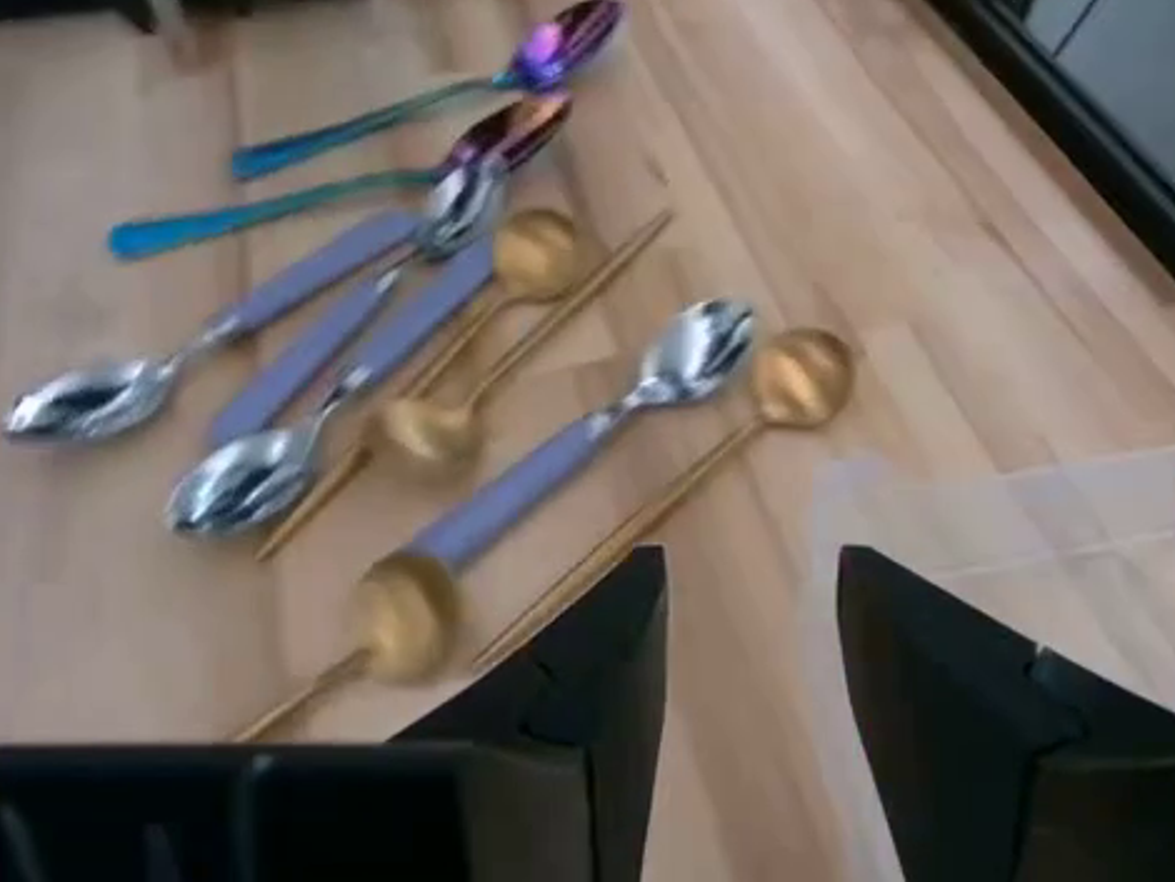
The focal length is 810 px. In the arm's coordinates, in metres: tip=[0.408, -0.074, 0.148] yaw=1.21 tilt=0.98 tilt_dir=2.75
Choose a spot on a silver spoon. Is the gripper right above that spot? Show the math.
Silver spoon: pixel (96, 403)
Where the gripper would land: (699, 808)
Offset right in the picture ≈ -0.213 m
Offset up in the picture ≈ 0.125 m
Picture right, in the arm's axes = (cos(yaw), sin(yaw)) = (cos(1.21), sin(1.21)) = (0.353, 0.936)
Picture up, in the arm's axes = (-sin(yaw), cos(yaw)) = (-0.936, 0.353)
Move = offset right * picture right + offset up * picture up = -0.213 * (0.353, 0.936) + 0.125 * (-0.936, 0.353) = (-0.192, -0.155) m
New position = tip + move = (0.408, -0.074) + (-0.192, -0.155) = (0.216, -0.229) m
Distance to move = sqrt((-0.192)^2 + (-0.155)^2) = 0.247 m
Lined up (within 0.02 m)? 0.247 >= 0.02, so no
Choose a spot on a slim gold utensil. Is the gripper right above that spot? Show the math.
Slim gold utensil: pixel (801, 361)
Where the gripper would land: (699, 808)
Offset right in the picture ≈ 0.037 m
Offset up in the picture ≈ 0.152 m
Picture right, in the arm's axes = (cos(yaw), sin(yaw)) = (cos(1.21), sin(1.21)) = (0.353, 0.936)
Picture up, in the arm's axes = (-sin(yaw), cos(yaw)) = (-0.936, 0.353)
Move = offset right * picture right + offset up * picture up = 0.037 * (0.353, 0.936) + 0.152 * (-0.936, 0.353) = (-0.129, 0.088) m
New position = tip + move = (0.408, -0.074) + (-0.129, 0.088) = (0.279, 0.014) m
Distance to move = sqrt((-0.129)^2 + 0.088^2) = 0.156 m
Lined up (within 0.02 m)? 0.156 >= 0.02, so no
